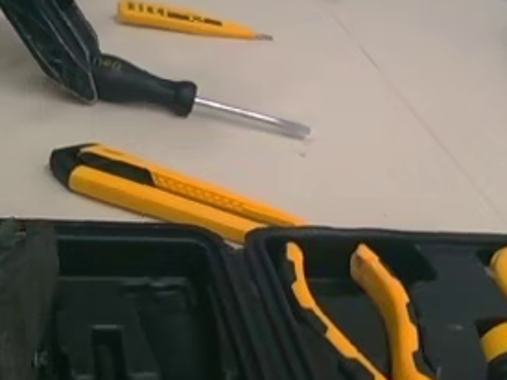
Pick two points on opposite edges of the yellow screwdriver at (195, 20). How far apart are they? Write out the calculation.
True size: about 10.6 cm
Edge pixels: (118, 10), (253, 29)
Apparent size = sqrt((253 - 118)^2 + (29 - 10)^2) = 136 px
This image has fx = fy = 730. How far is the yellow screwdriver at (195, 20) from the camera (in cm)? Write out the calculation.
Depth = focal length * true size / apparent size = 730 * 10.6 / 136 = 56.9 cm
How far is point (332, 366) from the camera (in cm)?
25.5
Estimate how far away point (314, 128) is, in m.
0.47
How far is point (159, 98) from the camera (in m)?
0.43
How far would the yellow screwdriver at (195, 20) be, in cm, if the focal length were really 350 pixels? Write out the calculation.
Depth = focal length * true size / apparent size = 350 * 10.6 / 136 = 27.3 cm
